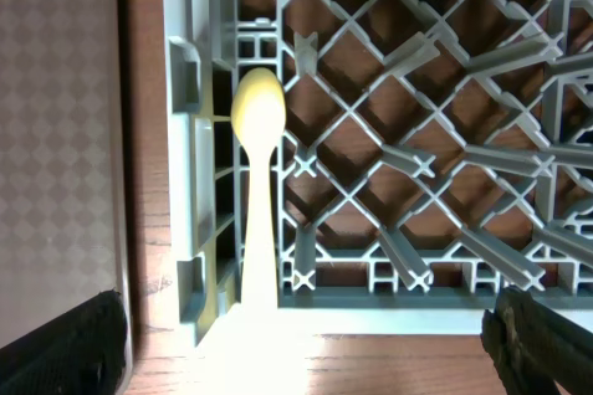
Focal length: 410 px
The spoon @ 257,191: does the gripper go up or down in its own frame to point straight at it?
down
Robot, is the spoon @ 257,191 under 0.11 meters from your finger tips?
no
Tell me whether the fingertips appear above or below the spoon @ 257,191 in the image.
below
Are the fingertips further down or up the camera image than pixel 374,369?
up
